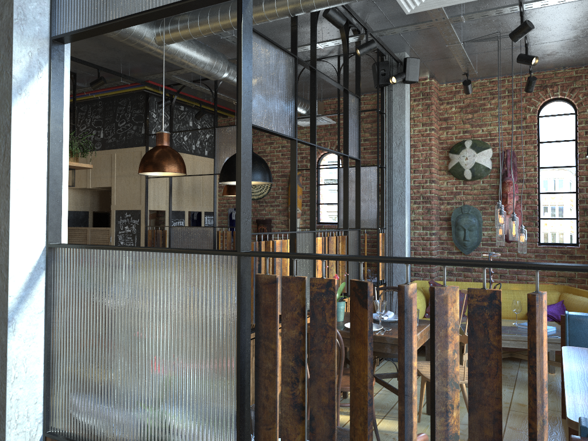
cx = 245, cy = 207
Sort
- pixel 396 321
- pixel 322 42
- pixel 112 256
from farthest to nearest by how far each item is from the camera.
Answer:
pixel 322 42, pixel 396 321, pixel 112 256

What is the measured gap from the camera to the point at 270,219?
786 cm

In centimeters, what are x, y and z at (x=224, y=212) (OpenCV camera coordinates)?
(-35, 9, 841)

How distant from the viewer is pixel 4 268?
151 centimetres

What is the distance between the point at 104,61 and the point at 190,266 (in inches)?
199

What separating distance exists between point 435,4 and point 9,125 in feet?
9.00

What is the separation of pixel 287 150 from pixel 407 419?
694cm

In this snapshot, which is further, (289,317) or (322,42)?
(322,42)

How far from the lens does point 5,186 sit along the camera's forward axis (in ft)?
4.99

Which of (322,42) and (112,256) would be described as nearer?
(112,256)

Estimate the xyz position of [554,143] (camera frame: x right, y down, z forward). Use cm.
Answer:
(372, -77, 611)

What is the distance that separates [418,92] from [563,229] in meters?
2.40

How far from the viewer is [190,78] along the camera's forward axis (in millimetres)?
6482

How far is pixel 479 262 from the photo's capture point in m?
0.96

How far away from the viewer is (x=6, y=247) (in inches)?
59.5

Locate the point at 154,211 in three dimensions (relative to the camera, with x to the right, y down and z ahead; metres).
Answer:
(-1.29, 0.05, 7.13)

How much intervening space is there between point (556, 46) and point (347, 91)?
248 cm

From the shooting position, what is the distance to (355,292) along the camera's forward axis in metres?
1.11

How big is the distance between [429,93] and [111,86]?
13.2 ft

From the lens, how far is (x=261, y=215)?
26.4 ft

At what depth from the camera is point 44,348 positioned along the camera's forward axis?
1606 mm

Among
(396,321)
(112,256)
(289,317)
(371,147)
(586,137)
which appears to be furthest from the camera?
(371,147)

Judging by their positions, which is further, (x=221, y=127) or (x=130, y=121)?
(x=130, y=121)
